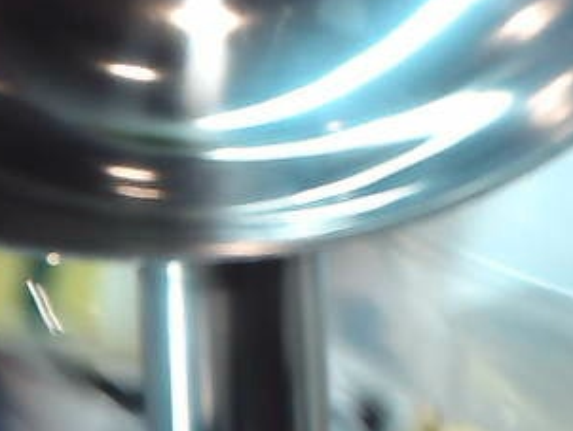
The depth of point [4, 388] is 0.30 m.
The range from the camera to point [40, 316] is 0.21 m.
Relative to the camera, point [93, 318] sits at a depth of 0.21 m.
The range from the camera to point [556, 352] is 0.18 m.
The range from the camera to point [471, 278] is 0.19 m.
The depth at point [564, 308] is 0.18 m.
Along the camera's viewing axis, point [359, 297] is 0.21 m out.
